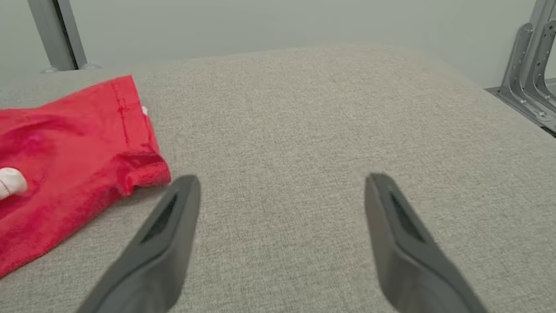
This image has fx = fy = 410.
How much distance separates the camera from the spot at (x=288, y=34)?
A) 3241 mm B) 1646 mm C) 836 mm
=> C)
Which one is farther, camera-wise: the spot at (x=243, y=184) or the spot at (x=63, y=297)?
A) the spot at (x=243, y=184) B) the spot at (x=63, y=297)
=> A)
camera to the spot at (x=200, y=28) distance pls
A) 1366 mm B) 456 mm C) 789 mm
=> C)
Roughly how far is the spot at (x=257, y=261) from the spot at (x=219, y=202) in the actual scene?
A) 50 mm B) 23 mm
=> A)
Not the pixel distance, the real one: how far is the spot at (x=243, y=184) from the spot at (x=63, y=297)?
A) 218 mm B) 119 mm
=> B)
Quick check: how far is the spot at (x=553, y=302) from the spot at (x=288, y=34)?
A) 718 mm B) 1421 mm C) 2814 mm
=> A)
